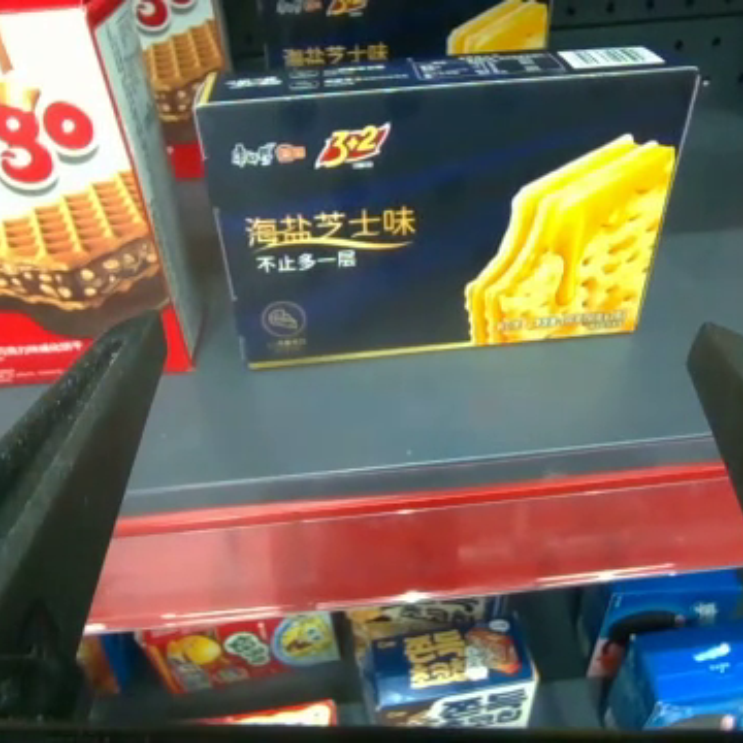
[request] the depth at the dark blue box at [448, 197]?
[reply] Approximately 21.7 cm
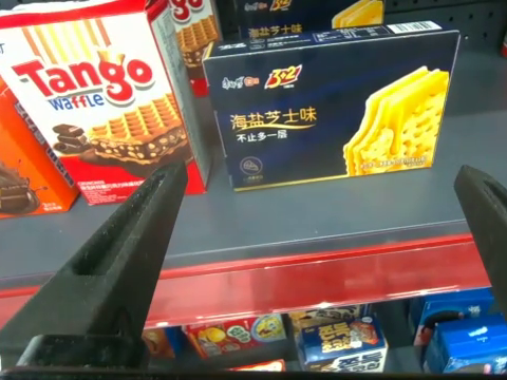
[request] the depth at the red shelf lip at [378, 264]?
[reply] Approximately 21.4 cm
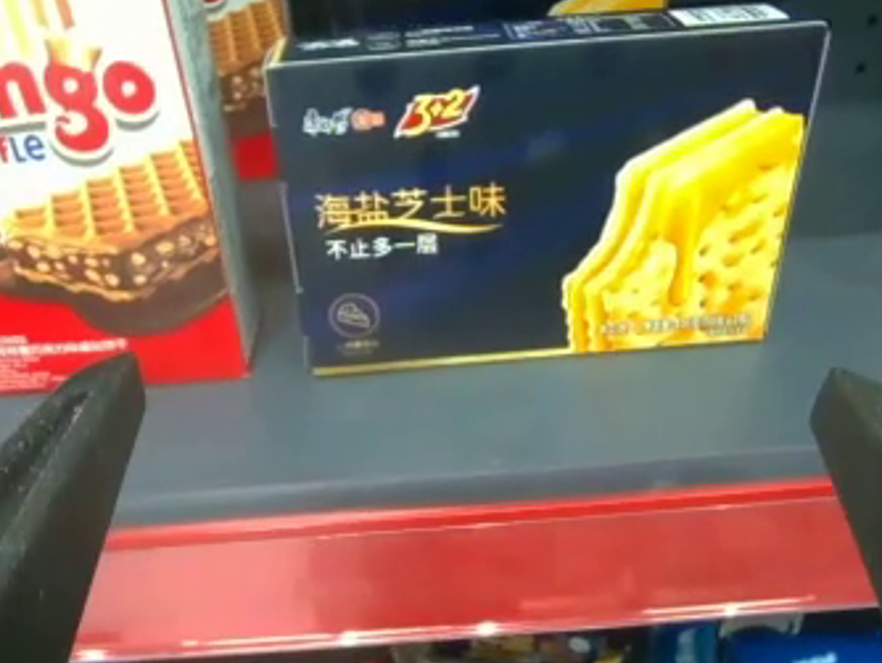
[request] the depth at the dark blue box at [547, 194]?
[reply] Approximately 24.9 cm
